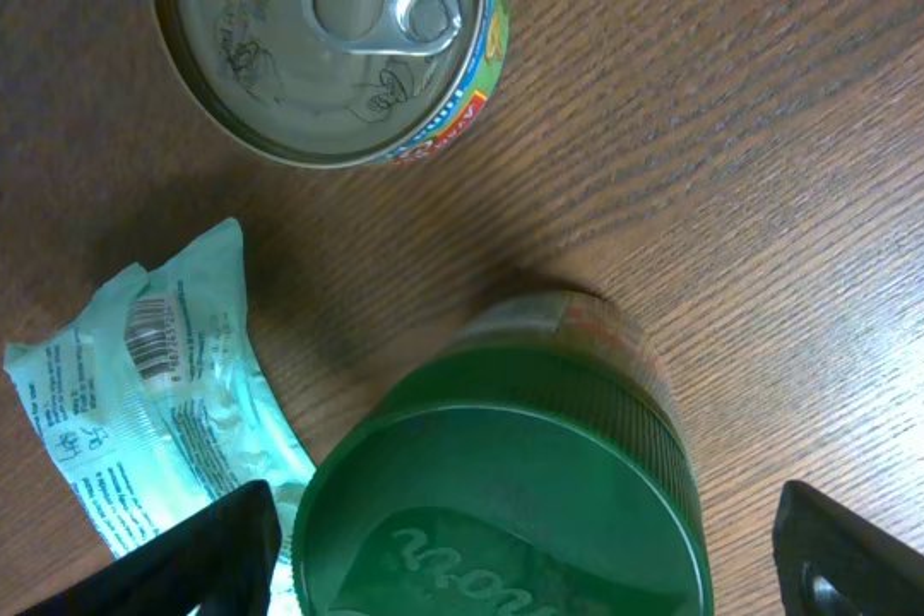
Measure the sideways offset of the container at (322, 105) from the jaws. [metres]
left by 0.047

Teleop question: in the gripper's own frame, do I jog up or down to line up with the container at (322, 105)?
up

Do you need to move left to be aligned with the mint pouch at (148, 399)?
Yes.

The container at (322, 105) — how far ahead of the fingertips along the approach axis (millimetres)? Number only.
60

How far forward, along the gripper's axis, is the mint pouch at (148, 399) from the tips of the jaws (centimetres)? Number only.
4.5

